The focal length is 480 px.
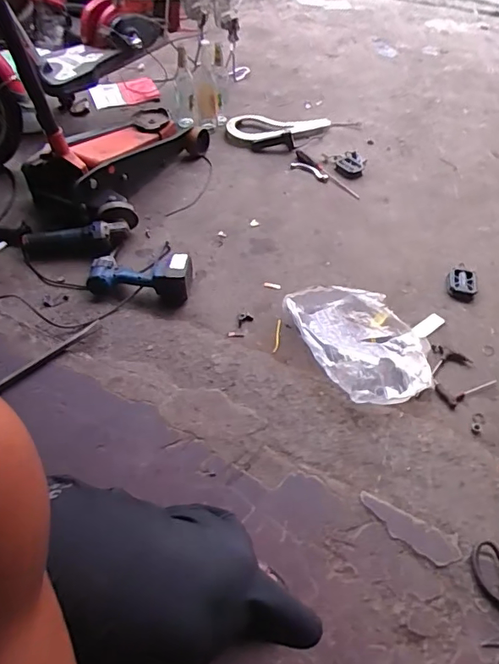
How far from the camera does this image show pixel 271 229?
1.346 m

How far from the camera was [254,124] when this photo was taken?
1.722m

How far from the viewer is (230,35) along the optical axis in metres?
1.887

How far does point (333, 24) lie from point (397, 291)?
1878 millimetres

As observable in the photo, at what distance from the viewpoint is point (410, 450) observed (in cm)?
88.9

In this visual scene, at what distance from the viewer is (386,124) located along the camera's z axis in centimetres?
178.0

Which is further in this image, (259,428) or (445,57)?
(445,57)

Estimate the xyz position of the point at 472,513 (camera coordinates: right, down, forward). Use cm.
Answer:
(37.9, 30.8, 81.2)

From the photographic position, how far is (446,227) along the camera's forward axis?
4.445ft

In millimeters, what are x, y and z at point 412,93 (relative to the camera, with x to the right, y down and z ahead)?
(665, -977, 1953)

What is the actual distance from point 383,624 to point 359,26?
261.9cm

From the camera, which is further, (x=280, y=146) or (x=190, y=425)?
(x=280, y=146)

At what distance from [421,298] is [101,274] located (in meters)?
0.780

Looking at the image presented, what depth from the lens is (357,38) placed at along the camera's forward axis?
232.3 cm

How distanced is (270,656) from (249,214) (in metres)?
1.062

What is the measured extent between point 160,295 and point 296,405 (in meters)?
0.441

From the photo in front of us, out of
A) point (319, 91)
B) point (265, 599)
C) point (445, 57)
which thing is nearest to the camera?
point (265, 599)

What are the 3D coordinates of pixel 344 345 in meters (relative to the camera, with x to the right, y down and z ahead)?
(0.215, 0.030, 1.081)

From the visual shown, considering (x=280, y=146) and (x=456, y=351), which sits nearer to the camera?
(x=456, y=351)

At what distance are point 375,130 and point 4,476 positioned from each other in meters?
1.806

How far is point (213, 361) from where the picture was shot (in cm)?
100.2

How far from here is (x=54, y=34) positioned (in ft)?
7.367

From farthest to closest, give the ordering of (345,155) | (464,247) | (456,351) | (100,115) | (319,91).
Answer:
(319,91), (100,115), (345,155), (464,247), (456,351)
